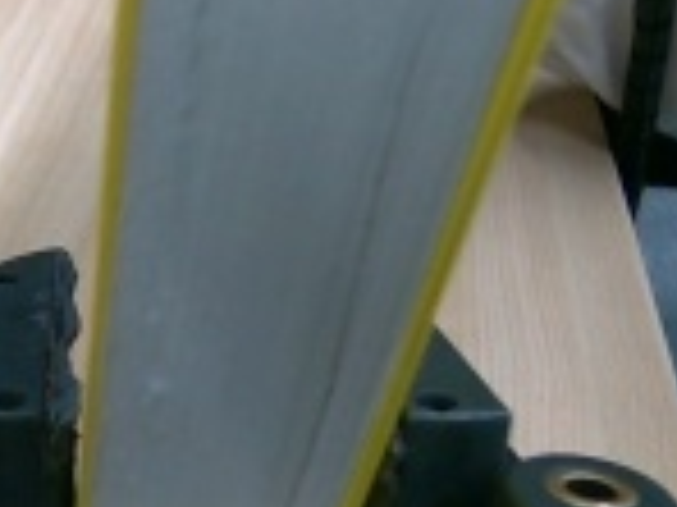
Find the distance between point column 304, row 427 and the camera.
That's 2.4 inches.
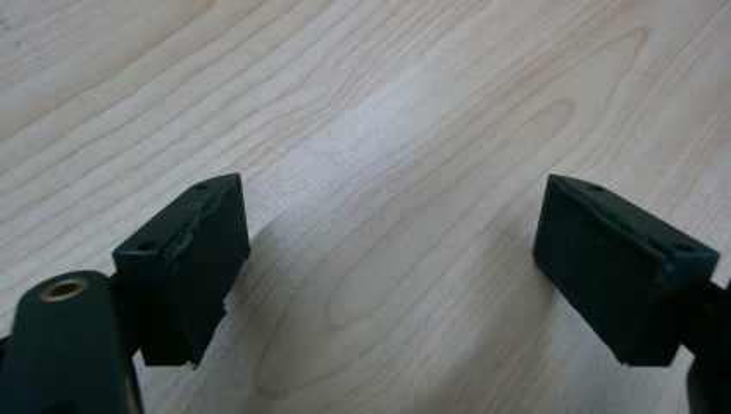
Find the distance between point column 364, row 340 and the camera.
That's 4.0 inches.
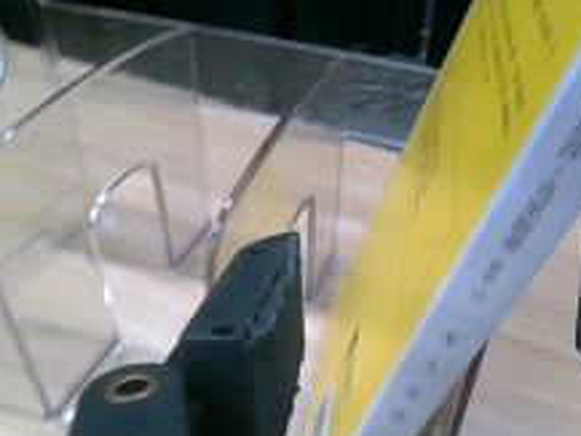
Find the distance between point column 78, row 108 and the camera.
That's 9.4 inches.
